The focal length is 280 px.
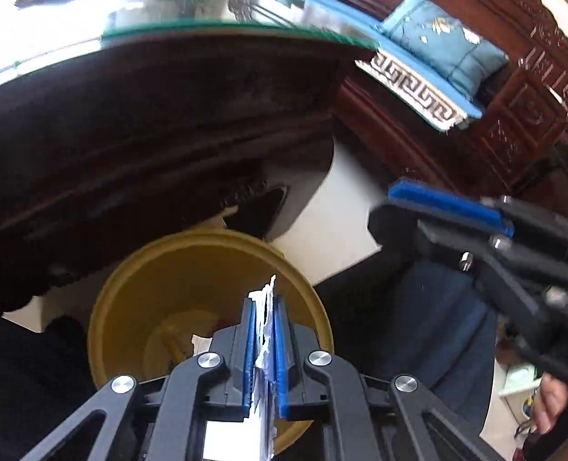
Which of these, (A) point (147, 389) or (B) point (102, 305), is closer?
(A) point (147, 389)

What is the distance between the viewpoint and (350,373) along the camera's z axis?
2.77 inches

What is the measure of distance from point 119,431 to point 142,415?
0.044 ft

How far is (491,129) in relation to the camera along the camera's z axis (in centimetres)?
50.9

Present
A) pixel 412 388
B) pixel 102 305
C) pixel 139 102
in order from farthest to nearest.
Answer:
pixel 102 305
pixel 139 102
pixel 412 388

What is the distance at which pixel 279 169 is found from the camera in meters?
0.39

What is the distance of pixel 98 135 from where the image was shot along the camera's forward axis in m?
0.18

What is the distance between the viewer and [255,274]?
38.9cm

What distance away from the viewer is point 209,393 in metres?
0.07

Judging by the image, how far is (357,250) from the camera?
0.76 m

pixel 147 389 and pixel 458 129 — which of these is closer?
pixel 147 389

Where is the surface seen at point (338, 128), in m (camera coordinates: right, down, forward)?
(0.196, -0.359, 0.924)

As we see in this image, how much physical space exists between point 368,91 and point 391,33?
1.502ft

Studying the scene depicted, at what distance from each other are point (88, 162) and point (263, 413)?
229mm

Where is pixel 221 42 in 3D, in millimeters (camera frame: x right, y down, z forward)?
(-43, -140, 169)

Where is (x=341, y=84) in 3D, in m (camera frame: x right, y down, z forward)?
(0.083, -0.205, 0.347)

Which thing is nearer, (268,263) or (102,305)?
(102,305)

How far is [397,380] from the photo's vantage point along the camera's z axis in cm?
6.5

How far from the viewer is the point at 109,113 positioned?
0.555 ft

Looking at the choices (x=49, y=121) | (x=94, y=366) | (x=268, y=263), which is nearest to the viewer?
(x=49, y=121)

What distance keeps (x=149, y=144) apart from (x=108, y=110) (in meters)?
0.06

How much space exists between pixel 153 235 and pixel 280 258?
0.16 m

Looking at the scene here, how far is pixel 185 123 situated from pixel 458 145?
2.143ft
